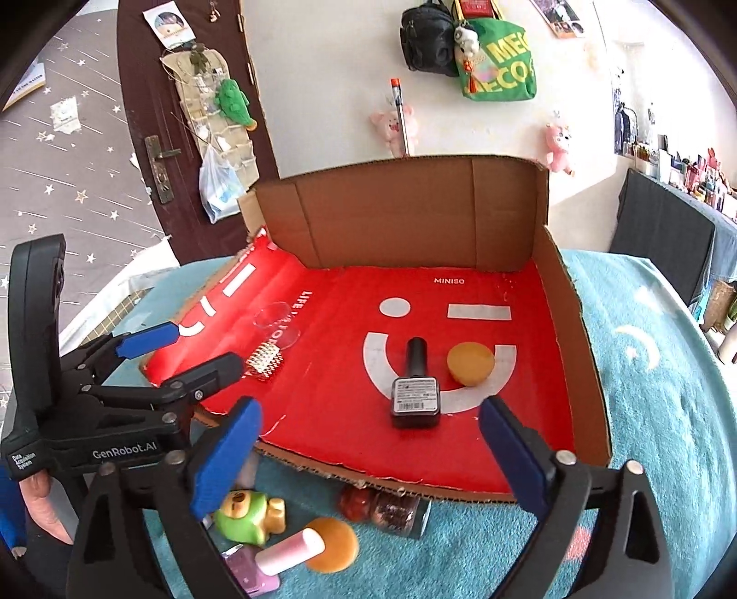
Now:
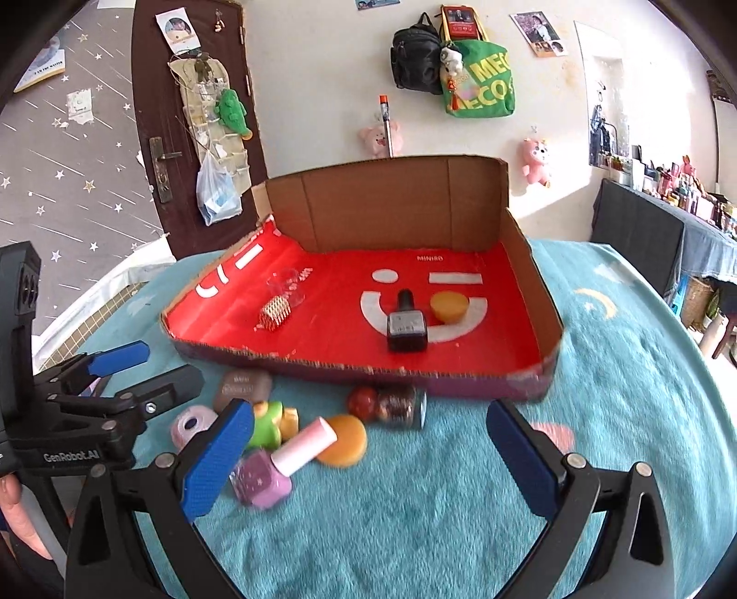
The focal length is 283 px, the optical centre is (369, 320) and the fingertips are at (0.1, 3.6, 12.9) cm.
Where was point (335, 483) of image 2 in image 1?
[325, 581]
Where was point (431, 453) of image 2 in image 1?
[430, 560]
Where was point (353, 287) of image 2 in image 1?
[356, 322]
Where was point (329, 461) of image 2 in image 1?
[316, 568]
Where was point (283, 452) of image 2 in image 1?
[266, 557]
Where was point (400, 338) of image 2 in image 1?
[406, 416]
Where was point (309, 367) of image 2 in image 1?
[294, 462]
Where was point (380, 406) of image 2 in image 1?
[376, 511]
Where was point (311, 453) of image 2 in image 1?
[296, 561]
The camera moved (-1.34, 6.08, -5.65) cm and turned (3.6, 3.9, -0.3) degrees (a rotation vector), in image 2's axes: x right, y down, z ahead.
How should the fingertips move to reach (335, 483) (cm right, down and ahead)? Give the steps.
Match in image 1: (325, 581)
Lens distortion: too large to triangulate
Estimated depth ≈ 15.9 cm
Right of the camera ≈ -2.2 cm
Down from the camera ≈ 10.5 cm
From the fingertips = (right, down, depth) − fingertips = (-2.2, 10.5, 15.9) − (0.1, 3.6, 12.9) = (-2.3, 6.9, 3.0) cm
Between the fingers? no
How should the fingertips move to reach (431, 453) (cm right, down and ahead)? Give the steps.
Match in image 1: (430, 560)
Lens distortion: too large to triangulate
Estimated depth ≈ 16.8 cm
Right of the camera ≈ 4.1 cm
Down from the camera ≈ 8.8 cm
From the fingertips = (right, down, depth) − fingertips = (4.1, 8.8, 16.8) − (0.1, 3.6, 12.9) = (4.0, 5.2, 3.9) cm
Between the fingers? no
